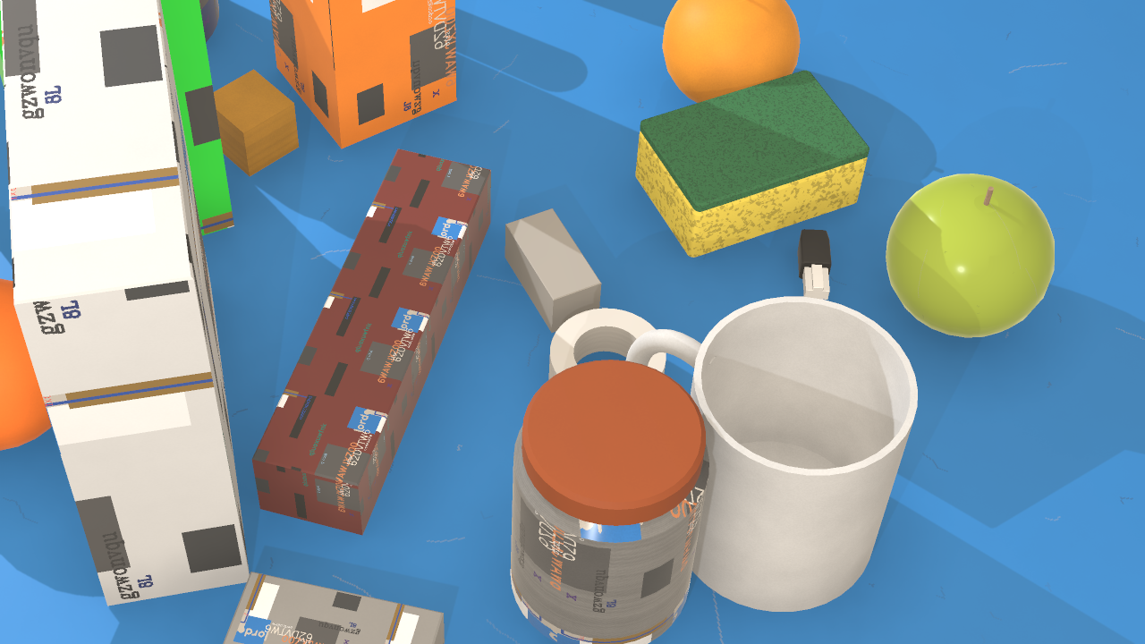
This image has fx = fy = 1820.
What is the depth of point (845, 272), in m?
0.90
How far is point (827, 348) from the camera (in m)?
0.77
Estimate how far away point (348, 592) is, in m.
0.75
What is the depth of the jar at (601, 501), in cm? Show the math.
Actual size ~ 7.4 cm
Endpoints: (513, 499), (702, 504)
Apparent size = sqrt((702 - 513)**2 + (504 - 499)**2) = 189 px
Depth = focal length * actual size / apparent size = 1820 * 7.4 / 189 = 71.3 cm
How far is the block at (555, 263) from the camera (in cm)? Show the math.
Actual size ~ 3.2 cm
Endpoints: (522, 284), (579, 249)
Apparent size = sqrt((579 - 522)**2 + (284 - 249)**2) = 67 px
Depth = focal length * actual size / apparent size = 1820 * 3.2 / 67 = 86.9 cm
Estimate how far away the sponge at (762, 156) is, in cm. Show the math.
Actual size ~ 10.8 cm
Endpoints: (647, 195), (853, 126)
Apparent size = sqrt((853 - 647)**2 + (195 - 126)**2) = 217 px
Depth = focal length * actual size / apparent size = 1820 * 10.8 / 217 = 90.6 cm
